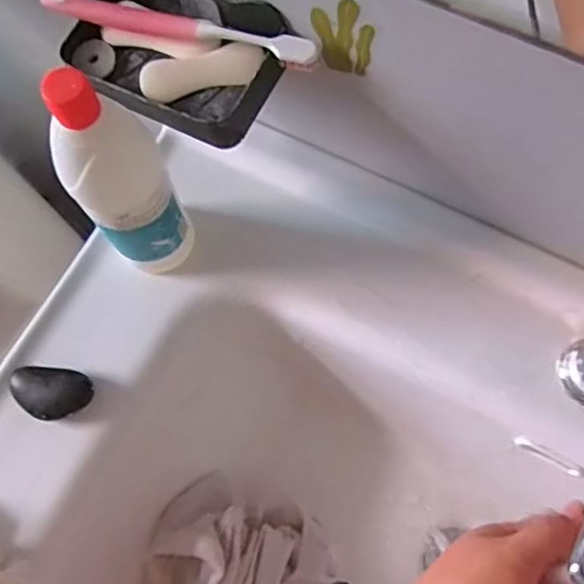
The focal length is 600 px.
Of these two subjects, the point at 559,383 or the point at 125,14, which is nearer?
the point at 125,14

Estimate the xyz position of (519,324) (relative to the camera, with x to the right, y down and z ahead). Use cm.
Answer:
(17.8, 2.5, 46.7)

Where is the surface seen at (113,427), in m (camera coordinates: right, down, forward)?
(-0.139, 0.106, 0.465)

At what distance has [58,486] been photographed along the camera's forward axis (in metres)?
0.45

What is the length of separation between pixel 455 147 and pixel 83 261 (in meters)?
0.31

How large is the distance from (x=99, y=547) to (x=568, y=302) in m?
0.41

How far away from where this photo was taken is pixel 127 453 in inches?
18.98

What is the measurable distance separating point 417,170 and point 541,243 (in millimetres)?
109

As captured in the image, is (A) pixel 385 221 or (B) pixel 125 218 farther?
(A) pixel 385 221

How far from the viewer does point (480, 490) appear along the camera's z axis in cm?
58.2

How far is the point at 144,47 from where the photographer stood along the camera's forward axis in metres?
0.40

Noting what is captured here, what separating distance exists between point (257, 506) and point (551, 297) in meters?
0.31

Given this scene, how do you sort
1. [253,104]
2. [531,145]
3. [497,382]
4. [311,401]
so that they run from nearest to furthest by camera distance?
[253,104], [531,145], [497,382], [311,401]

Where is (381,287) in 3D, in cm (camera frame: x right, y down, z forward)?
(7.3, -0.3, 49.1)

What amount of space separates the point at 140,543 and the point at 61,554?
0.242ft

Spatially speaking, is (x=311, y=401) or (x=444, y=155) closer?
(x=444, y=155)

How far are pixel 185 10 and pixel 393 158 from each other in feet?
0.60

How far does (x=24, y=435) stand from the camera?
1.491 feet

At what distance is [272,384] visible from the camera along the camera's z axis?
0.55 metres

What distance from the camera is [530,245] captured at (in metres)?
0.46

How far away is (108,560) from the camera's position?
48.0cm

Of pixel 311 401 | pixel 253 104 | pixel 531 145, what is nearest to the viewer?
pixel 253 104

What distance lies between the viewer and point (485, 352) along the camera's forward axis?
18.66 inches
